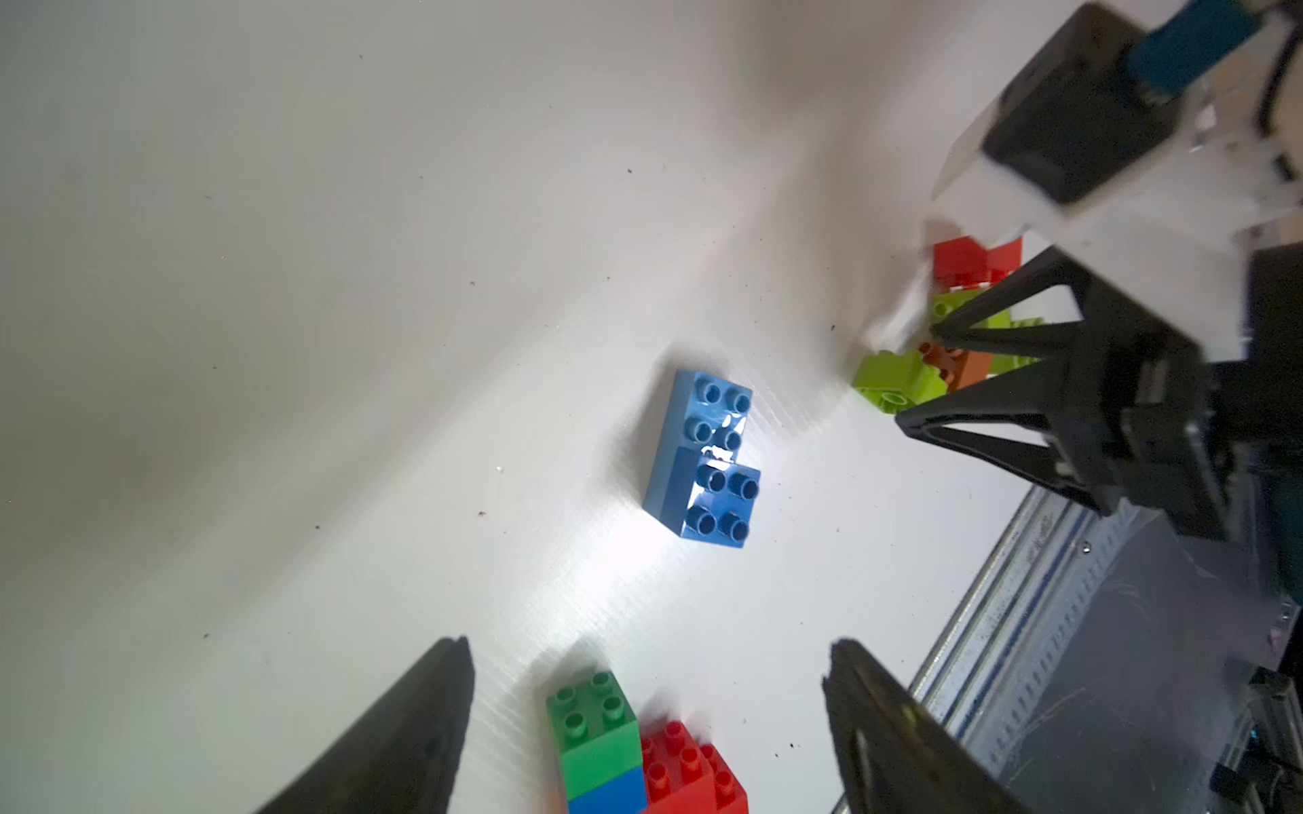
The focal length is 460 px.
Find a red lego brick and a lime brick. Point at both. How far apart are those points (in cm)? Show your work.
Red lego brick: pixel (681, 775), depth: about 20.0 cm
Lime brick: pixel (594, 724), depth: about 18.2 cm
Gap in the image plane: about 4.9 cm
Depth gap = 20.0 - 18.2 = 1.8 cm
Distance = sqrt(gap in the image plane^2 + depth gap^2) = sqrt(4.9^2 + 1.8^2) = 5.2 cm
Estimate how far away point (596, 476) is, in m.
0.20
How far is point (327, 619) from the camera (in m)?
0.16
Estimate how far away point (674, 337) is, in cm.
21.0
